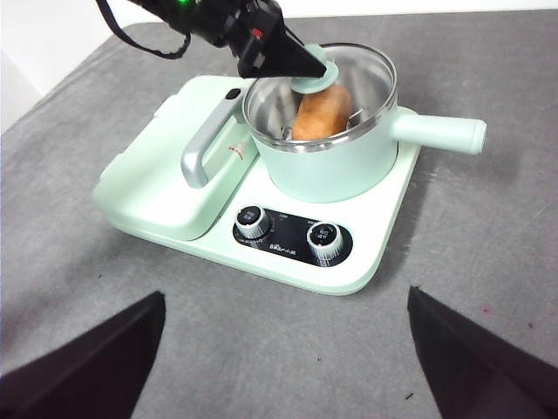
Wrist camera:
Query: how far forward along the approach axis is the cooker at (x=489, y=262) relative to the finger tips
I need it in cm.
Result: Looking down the gripper's axis, the fingertips are behind the cooker at (x=489, y=262) by 24.4 centimetres.
Query: How far is the orange-brown potato at (x=321, y=112) from where the picture was taken, in cm?
Result: The orange-brown potato at (x=321, y=112) sits 39.3 centimetres from the camera.
Query: Left or right of the claw is the orange-brown potato at (x=321, y=112)?
Result: From the hand's current position, the orange-brown potato at (x=321, y=112) is to the right.
Query: How far must the arm move sideways so the gripper is aligned with the cooker at (x=489, y=262), in cm?
Result: The horizontal offset in the image from the tool tip to the cooker at (x=489, y=262) is 20.3 centimetres to the right.
